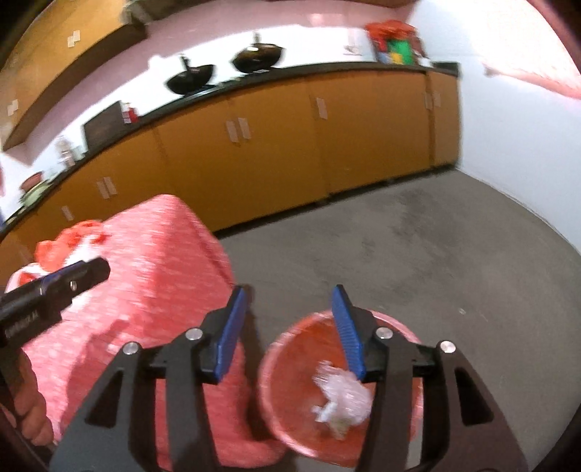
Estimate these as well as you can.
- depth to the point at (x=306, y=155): 106.0 centimeters
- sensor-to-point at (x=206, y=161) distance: 95.9 centimeters
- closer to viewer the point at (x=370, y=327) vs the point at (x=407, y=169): The point at (x=370, y=327)
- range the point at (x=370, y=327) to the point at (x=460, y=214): 121.4 centimeters
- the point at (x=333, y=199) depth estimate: 128.9 centimeters
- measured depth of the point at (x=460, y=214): 91.6 centimeters
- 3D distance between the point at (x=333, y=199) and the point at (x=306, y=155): 34.4 centimeters
